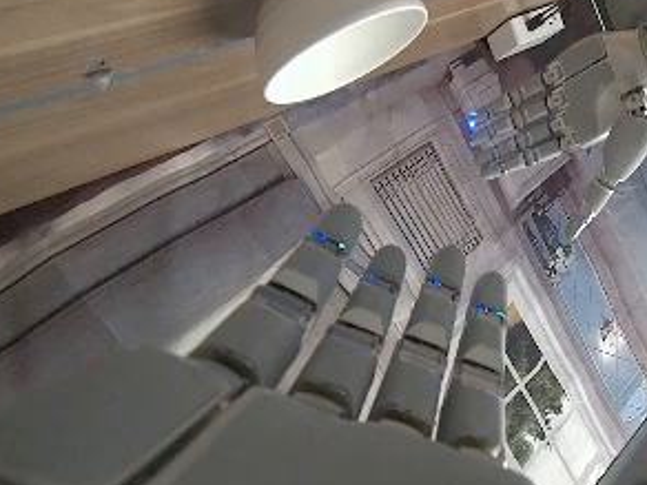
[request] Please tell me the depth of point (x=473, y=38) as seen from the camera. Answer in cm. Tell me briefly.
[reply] 91.3 cm or so.
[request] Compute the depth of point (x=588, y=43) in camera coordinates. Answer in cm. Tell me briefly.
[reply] Maybe 44.1 cm.
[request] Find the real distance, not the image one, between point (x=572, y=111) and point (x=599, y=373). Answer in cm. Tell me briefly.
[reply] Roughly 65.1 cm in a straight line.
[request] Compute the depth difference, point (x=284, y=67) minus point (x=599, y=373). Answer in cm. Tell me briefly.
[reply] About -50.8 cm.
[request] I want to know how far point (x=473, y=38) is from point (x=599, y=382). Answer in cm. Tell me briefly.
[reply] Around 67.1 cm.
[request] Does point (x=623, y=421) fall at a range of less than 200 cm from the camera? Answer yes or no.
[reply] yes
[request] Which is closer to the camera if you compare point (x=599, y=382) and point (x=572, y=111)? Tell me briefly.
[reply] Should be point (x=572, y=111).
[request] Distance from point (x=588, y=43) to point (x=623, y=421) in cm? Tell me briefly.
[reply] Best guess: 78.4 cm.
